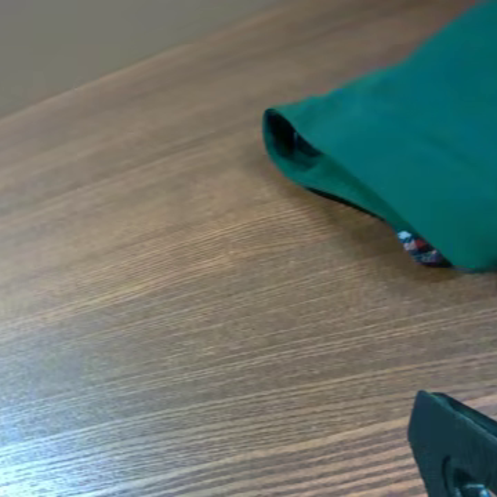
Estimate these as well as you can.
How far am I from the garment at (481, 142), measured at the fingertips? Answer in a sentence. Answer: The fingertips are 209 millimeters from the garment at (481, 142).
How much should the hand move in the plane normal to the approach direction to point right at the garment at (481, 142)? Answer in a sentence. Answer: The in-plane displacement from the gripper axis to the garment at (481, 142) amounts to 138 millimeters to the right and 26 millimeters up.
